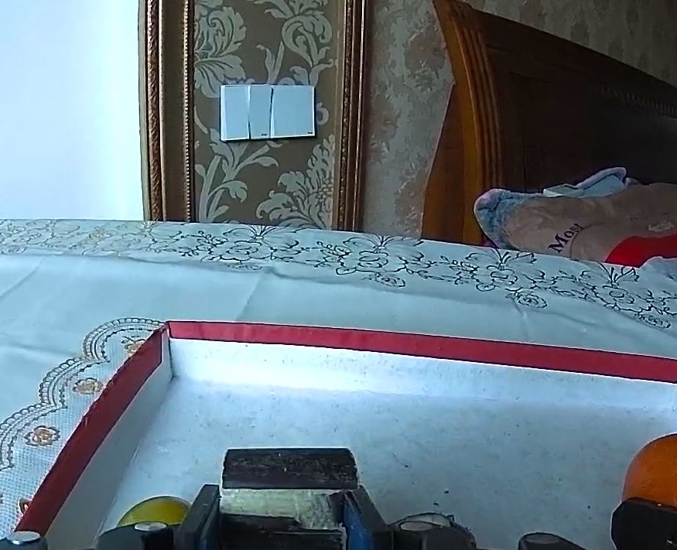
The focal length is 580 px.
**Camera distance of the dark chunk located at (289, 500) in mm? Digits only.**
129

**Straight-line distance, the dark chunk located at (289, 500) to the spot at pixel (404, 476) in mm? Digits only.**
133

**I need the actual distance from the spot at pixel (624, 40) to the spot at pixel (76, 31), not the on-screen one. Give it in mm. Digits only.**
1746

**Give an estimate of the distance between the spot at pixel (458, 170) and the spot at pixel (326, 481). Give it in mm. Digits only.**
1121

**Camera-to-spot at pixel (326, 481) range in mm? Digits only.**
133

**Looking at this photo, what's the depth of the spot at pixel (624, 40) in mm? Digits only.**
1720

**Identify whichever of the spot at pixel (334, 63) and the spot at pixel (515, 136) lies farther from the camera.**
spot at pixel (515, 136)

